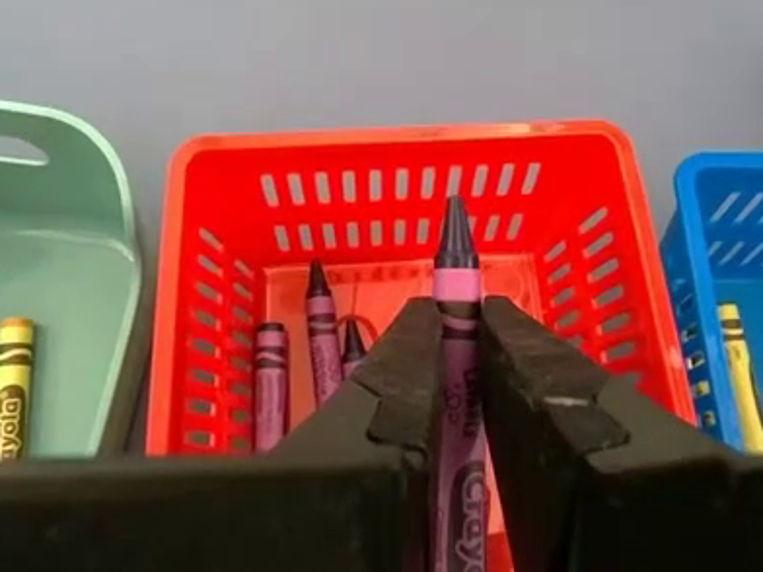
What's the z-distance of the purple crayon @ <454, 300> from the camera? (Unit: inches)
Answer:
Estimated at 3.8 inches.
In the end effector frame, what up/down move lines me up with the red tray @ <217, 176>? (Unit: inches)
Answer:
Approximately 0.6 inches up.
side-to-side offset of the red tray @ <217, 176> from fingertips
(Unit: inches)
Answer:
It's 2.2 inches to the left.
